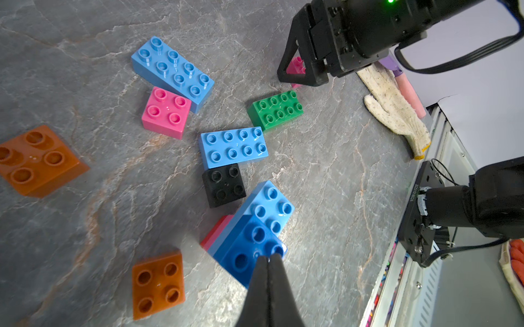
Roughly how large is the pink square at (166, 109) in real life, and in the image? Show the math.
Real size ≈ 3.5 cm
Opposite edges: (160, 133), (172, 93)
Size in the image = √((172 - 160)² + (133 - 93)²) = 42 px
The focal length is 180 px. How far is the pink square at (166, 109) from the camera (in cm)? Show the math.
Depth = focal length × real size / size in the image = 180 × 3.5 / 42 = 15.0 cm
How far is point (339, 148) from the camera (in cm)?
27.7
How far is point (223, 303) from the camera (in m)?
0.163
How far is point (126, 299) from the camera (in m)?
0.135
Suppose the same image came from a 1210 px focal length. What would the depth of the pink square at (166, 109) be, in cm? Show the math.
Depth = focal length × real size / size in the image = 1210 × 3.5 / 42 = 100.8 cm
